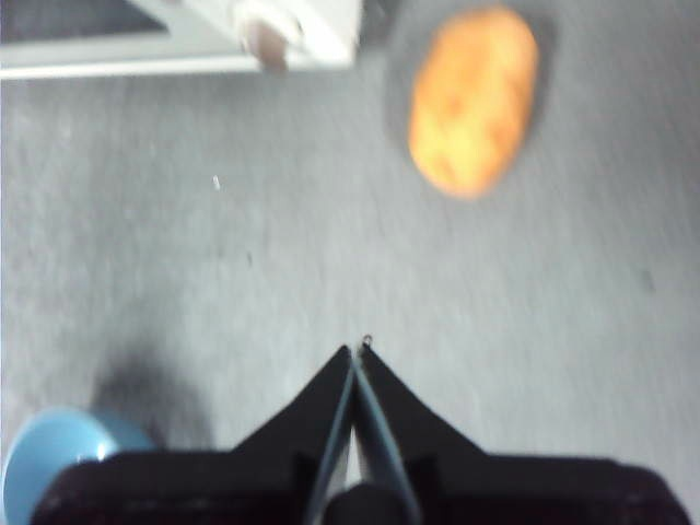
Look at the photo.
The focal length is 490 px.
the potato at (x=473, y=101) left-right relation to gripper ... right
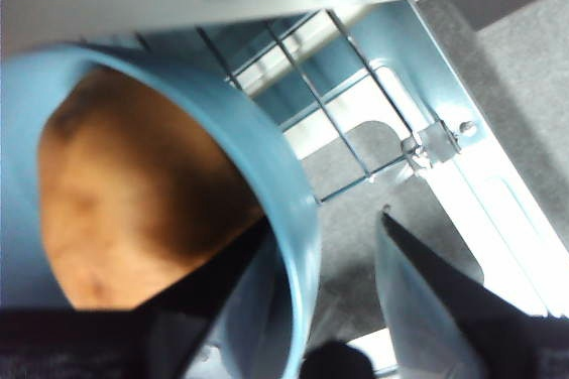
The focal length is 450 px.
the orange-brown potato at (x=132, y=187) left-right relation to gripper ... left
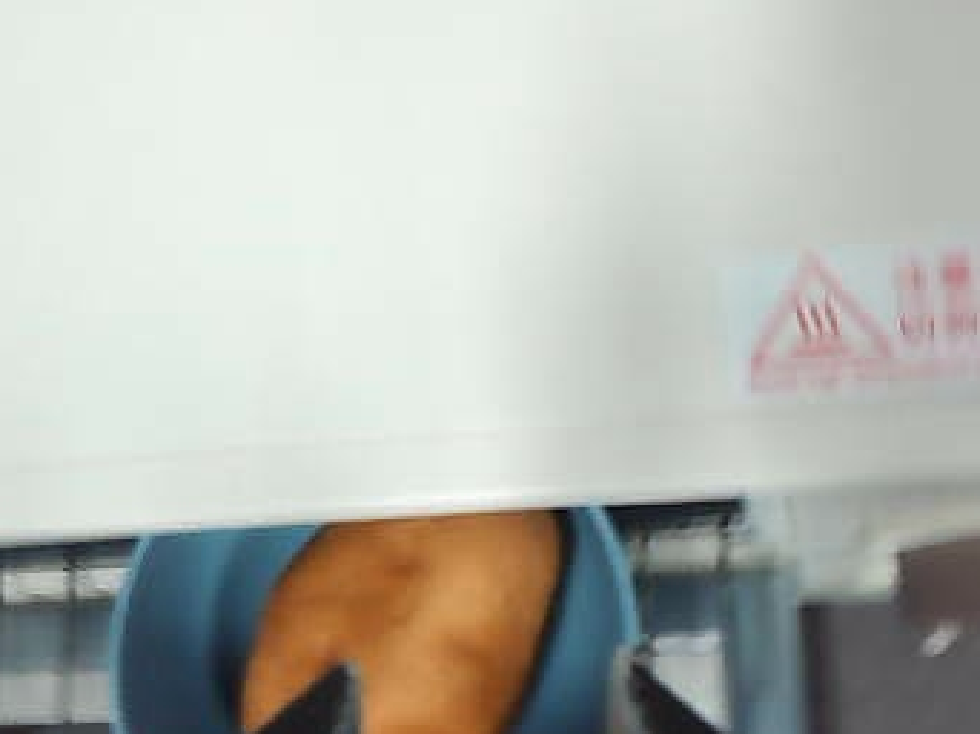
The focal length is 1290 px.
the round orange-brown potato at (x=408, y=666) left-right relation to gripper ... left
